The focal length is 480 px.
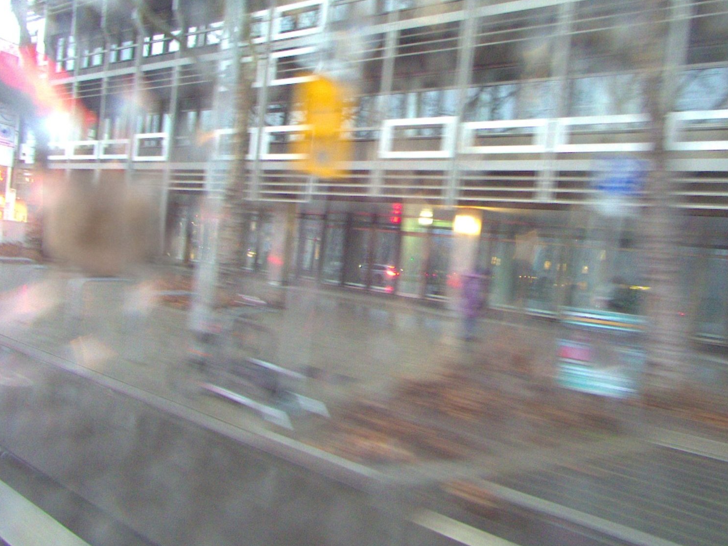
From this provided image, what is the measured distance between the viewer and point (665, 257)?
22.0 ft

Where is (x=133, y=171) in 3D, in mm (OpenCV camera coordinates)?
(-9886, -4192, 21282)

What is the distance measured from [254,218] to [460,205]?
1060 centimetres

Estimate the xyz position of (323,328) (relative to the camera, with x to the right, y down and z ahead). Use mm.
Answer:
(-829, 1131, 10128)

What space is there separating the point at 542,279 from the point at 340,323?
37.7 feet

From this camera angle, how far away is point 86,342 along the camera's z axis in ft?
23.0

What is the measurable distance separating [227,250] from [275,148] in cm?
805

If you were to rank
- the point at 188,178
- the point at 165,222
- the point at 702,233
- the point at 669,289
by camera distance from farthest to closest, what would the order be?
the point at 165,222
the point at 188,178
the point at 702,233
the point at 669,289

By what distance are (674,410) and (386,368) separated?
387 cm

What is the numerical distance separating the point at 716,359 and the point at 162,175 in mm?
19728

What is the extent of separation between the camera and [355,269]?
75.6 feet

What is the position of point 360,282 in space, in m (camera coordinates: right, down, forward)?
(-0.15, 0.44, 23.54)

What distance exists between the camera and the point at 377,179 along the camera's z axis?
14646 millimetres

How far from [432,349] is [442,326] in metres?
3.40

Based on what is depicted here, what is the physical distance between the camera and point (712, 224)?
1355 centimetres

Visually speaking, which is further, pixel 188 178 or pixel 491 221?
pixel 188 178

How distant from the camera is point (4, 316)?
8.30 meters

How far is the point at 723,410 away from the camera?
629 cm

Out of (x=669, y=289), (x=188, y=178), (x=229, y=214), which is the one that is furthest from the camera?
(x=188, y=178)

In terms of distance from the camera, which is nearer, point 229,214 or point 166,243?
point 229,214

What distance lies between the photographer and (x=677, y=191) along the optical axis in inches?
258

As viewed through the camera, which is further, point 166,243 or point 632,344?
point 166,243

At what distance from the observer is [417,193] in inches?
589
